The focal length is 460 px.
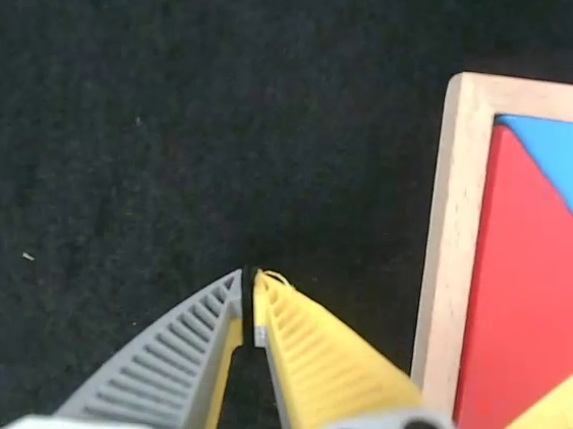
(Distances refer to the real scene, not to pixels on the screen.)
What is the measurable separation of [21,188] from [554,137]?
0.462 ft

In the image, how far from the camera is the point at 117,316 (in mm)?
127

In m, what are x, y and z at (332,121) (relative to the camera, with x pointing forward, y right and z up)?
(0.127, 0.012, 0.025)

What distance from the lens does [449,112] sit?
0.124m

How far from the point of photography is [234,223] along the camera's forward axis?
12.7 centimetres

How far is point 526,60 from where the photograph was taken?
129mm

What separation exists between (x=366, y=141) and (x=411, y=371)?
0.067 m

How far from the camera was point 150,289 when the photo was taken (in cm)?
12.7

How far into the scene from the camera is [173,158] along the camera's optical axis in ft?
0.406

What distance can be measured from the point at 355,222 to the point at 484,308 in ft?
0.136

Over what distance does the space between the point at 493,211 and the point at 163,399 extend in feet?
0.306

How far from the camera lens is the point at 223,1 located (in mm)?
121

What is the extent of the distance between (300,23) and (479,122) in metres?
0.054

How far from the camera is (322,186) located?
0.128m

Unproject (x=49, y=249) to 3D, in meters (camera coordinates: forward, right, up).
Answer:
(0.123, -0.064, -0.009)

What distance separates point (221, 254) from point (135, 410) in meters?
0.052

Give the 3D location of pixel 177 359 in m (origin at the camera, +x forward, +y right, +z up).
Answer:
(0.094, -0.022, -0.030)

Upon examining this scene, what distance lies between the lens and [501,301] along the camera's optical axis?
0.419ft
